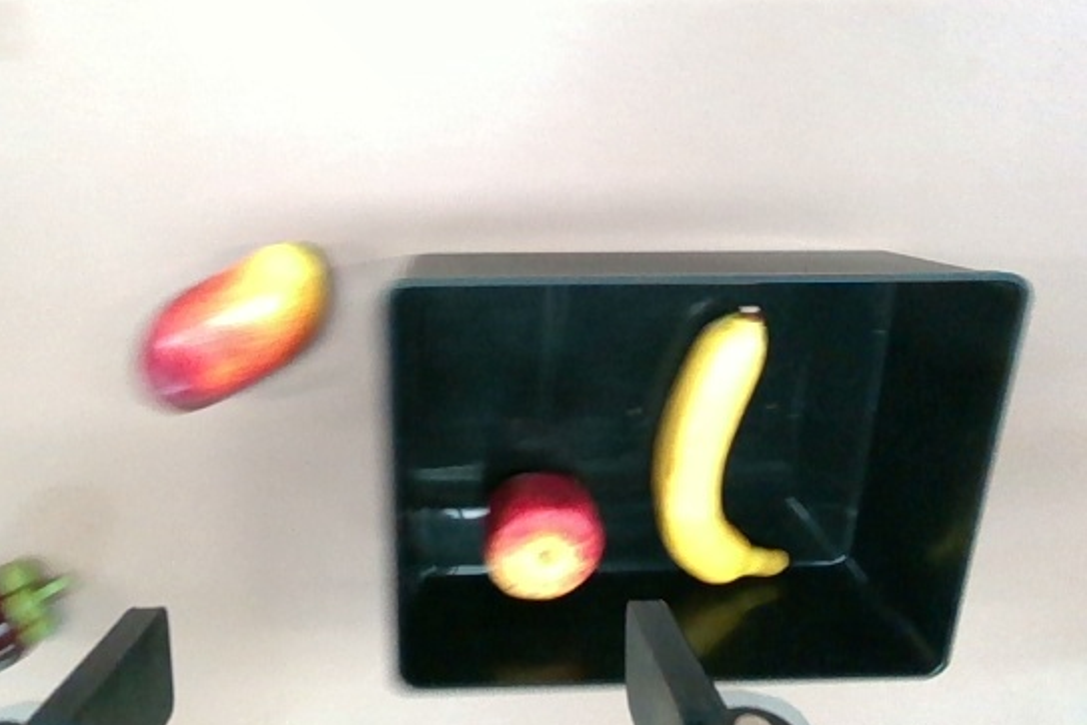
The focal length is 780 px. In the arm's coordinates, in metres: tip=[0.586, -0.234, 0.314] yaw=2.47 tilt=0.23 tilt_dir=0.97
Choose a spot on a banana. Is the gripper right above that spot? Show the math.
Banana: at (723, 361)
Spot straight below the gripper: (424, 269)
Offset right in the image ≈ 0.175 m
Offset up in the image ≈ -0.053 m
Image right, in the arm's axes = (cos(yaw), sin(yaw)) = (cos(2.47), sin(2.47)) = (-0.783, 0.622)
Image up, in the arm's axes = (-sin(yaw), cos(yaw)) = (-0.622, -0.783)
Move = offset right × image right + offset up × image up = 0.175 × (-0.783, 0.622) + (-0.053) × (-0.622, -0.783) = (-0.104, 0.150) m
New position = tip + move = (0.586, -0.234) + (-0.104, 0.150) = (0.482, -0.084) m
Length of the move = √((-0.104)² + 0.150²) = 0.183 m
Lined up (within 0.02 m)? 0.183 ≥ 0.02, so no
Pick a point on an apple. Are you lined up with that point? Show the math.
Apple: at (547, 535)
Spot straight below the gripper: (424, 269)
Offset right in the image ≈ 0.069 m
Offset up in the image ≈ -0.147 m
Image right, in the arm's axes = (cos(yaw), sin(yaw)) = (cos(2.47), sin(2.47)) = (-0.783, 0.622)
Image up, in the arm's axes = (-sin(yaw), cos(yaw)) = (-0.622, -0.783)
Move = offset right × image right + offset up × image up = 0.069 × (-0.783, 0.622) + (-0.147) × (-0.622, -0.783) = (0.037, 0.158) m
New position = tip + move = (0.586, -0.234) + (0.037, 0.158) = (0.623, -0.076) m
Length of the move = √(0.037² + 0.158²) = 0.162 m
Lined up (within 0.02 m)? 0.162 ≥ 0.02, so no
